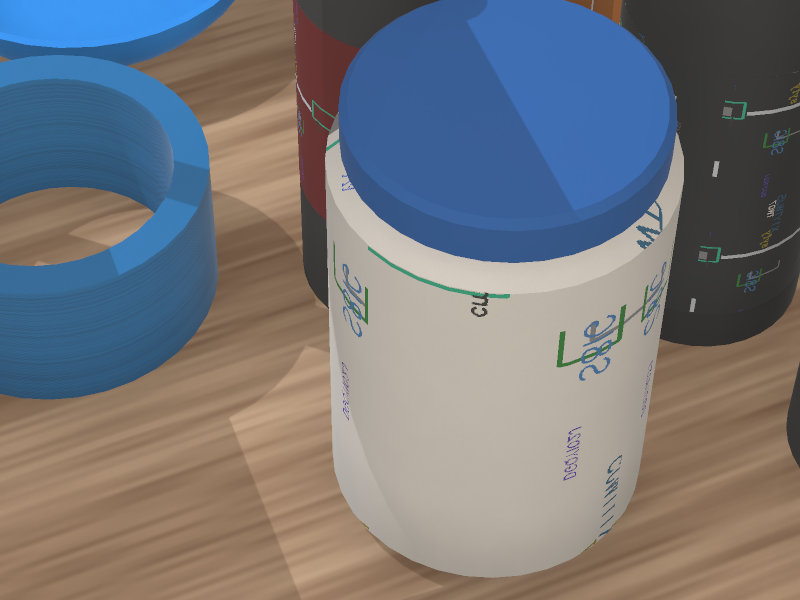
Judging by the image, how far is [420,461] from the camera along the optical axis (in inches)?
22.52

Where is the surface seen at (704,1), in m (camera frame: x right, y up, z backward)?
(0.079, 0.077, -0.568)

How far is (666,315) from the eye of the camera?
659 mm

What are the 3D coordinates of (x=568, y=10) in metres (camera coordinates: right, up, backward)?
(0.042, 0.072, -0.548)

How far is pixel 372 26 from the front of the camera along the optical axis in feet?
1.888

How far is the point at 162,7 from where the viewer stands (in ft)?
2.483

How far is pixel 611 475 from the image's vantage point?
592mm

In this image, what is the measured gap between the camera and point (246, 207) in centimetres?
70.2

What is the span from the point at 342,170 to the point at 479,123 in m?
0.037

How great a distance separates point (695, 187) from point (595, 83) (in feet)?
0.308

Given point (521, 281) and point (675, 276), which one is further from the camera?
point (675, 276)

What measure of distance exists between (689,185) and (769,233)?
0.033 meters

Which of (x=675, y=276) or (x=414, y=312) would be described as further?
(x=675, y=276)

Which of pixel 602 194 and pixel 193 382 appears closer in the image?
pixel 602 194

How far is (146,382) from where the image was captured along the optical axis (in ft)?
2.152

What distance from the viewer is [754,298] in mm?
654

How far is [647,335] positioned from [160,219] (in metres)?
0.155
